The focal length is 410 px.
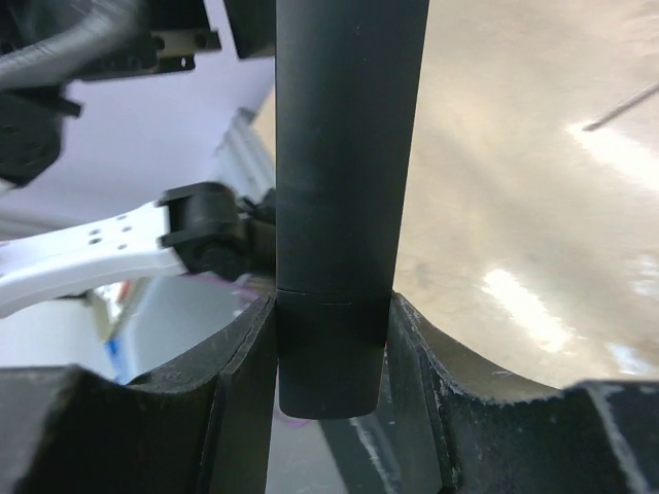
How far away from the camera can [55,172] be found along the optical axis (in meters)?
0.588

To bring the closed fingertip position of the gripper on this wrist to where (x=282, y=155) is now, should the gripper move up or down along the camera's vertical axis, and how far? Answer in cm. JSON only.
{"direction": "up", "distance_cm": 4.4}

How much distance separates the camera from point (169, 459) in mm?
57

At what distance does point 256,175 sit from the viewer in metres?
0.585

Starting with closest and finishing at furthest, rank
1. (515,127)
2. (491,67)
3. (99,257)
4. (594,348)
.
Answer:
(594,348) < (515,127) < (491,67) < (99,257)

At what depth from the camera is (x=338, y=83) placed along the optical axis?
0.331 feet

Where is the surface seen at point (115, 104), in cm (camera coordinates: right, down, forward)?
(-31.1, -20.9, 56.2)

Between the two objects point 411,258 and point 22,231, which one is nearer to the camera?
point 411,258

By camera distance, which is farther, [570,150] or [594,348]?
[570,150]

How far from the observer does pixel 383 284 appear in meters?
0.128

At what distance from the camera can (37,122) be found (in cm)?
22.8

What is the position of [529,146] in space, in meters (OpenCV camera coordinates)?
(0.145, -0.081, 0.304)

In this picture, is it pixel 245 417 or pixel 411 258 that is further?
pixel 411 258

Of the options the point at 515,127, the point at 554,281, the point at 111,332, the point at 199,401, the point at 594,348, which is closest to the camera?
the point at 199,401

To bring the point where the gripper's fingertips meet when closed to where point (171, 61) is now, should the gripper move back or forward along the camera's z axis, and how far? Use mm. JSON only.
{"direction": "forward", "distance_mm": 28}

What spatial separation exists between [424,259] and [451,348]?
268 millimetres

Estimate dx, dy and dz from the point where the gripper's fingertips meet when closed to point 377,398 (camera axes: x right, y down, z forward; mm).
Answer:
(16, 36, 0)

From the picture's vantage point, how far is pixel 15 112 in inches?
8.63

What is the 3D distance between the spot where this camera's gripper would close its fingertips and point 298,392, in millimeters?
34

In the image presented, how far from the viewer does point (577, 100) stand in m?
0.285

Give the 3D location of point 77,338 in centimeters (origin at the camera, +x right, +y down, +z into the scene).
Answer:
(-75.8, 24.7, 116.8)

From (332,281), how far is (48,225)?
2.268ft

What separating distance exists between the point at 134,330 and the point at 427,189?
71.3 centimetres

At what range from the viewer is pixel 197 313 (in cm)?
63.9

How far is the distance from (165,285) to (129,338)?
0.192 meters

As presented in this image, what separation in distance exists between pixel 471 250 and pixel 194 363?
0.279 m

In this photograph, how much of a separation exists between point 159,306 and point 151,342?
69 mm
